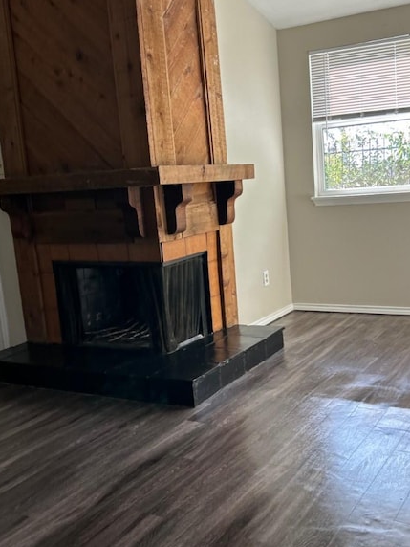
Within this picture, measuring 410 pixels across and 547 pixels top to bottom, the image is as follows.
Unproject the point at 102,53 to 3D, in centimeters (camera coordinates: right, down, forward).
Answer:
(-57, -122, 329)

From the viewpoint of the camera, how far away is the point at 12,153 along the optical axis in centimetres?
378

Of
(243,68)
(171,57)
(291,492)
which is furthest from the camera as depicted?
(243,68)

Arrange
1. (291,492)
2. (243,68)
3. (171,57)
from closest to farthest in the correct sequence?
(291,492)
(171,57)
(243,68)

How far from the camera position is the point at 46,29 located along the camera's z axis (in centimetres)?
349

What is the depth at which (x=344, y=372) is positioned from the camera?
11.2ft

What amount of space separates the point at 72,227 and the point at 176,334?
3.05ft

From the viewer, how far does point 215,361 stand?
10.8 feet

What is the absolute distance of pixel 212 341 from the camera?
370 centimetres

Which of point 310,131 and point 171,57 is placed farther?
point 310,131

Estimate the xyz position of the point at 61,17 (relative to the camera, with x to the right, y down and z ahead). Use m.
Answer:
(-0.82, -1.47, 3.40)

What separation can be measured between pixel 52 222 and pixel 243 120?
159 centimetres

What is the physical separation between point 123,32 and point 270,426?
218cm

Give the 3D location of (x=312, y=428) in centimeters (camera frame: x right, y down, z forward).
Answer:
(49, 71, 269)

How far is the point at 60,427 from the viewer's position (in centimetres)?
298

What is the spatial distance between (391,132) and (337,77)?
0.62 meters

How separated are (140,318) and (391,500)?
2477 millimetres

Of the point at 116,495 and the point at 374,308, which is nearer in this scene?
the point at 116,495

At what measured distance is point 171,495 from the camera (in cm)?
224

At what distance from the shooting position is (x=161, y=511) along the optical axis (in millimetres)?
2143

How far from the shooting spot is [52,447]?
9.10 feet

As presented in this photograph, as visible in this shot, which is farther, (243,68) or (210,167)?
(243,68)

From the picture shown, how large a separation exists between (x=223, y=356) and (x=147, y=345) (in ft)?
1.75
